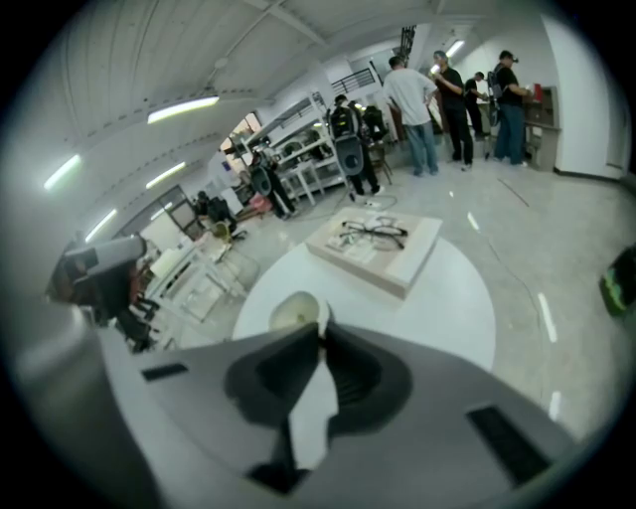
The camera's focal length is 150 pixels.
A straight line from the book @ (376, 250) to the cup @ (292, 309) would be 0.18 metres long.
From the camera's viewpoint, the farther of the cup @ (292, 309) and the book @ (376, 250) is the book.
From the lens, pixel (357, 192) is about 2.16 metres away.
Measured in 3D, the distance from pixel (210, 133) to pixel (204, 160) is 1.55 metres.
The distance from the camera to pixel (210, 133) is 3.07 metres.
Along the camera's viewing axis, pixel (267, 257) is 2.04 metres out.
